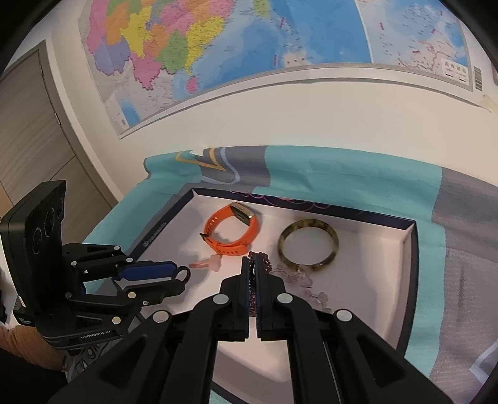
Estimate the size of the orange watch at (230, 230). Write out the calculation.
Real size ≈ 6.2 cm
Opposite edges: (217, 253), (245, 206)
Size in the image = sqrt((245 - 217)^2 + (253 - 206)^2) = 55 px
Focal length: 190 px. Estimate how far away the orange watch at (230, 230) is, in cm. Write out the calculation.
Depth = focal length * real size / size in the image = 190 * 6.2 / 55 = 21.4 cm
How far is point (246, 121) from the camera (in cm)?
27.4
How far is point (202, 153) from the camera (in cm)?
35.5
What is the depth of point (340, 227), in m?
0.180
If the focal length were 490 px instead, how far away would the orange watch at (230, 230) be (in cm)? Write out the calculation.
Depth = focal length * real size / size in the image = 490 * 6.2 / 55 = 55.2 cm
